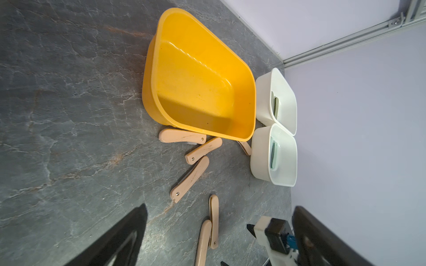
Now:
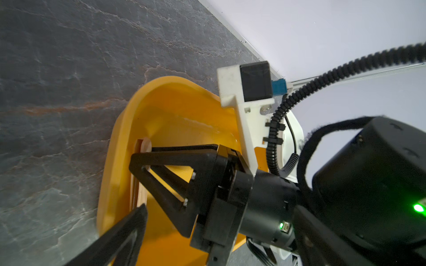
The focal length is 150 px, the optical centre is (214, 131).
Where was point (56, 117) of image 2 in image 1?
[119, 35]
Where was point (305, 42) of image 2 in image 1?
[291, 14]
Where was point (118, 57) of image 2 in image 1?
[149, 9]
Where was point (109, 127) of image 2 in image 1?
[145, 49]
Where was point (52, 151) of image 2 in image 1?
[118, 53]
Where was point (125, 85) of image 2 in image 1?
[153, 26]
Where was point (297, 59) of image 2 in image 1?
[287, 32]
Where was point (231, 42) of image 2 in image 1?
[225, 13]
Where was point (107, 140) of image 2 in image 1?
[144, 56]
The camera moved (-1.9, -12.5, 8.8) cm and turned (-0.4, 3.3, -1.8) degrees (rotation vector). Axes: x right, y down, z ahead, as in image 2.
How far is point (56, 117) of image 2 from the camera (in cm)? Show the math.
Match in image 1: (119, 35)
Lens distortion: small, but non-square pixels can throw off triangulation
Estimated depth ≈ 11.8 cm
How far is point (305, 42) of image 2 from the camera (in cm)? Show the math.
Match in image 1: (291, 14)
Lens distortion: small, but non-square pixels can throw off triangulation
Estimated depth ≈ 41.6 cm
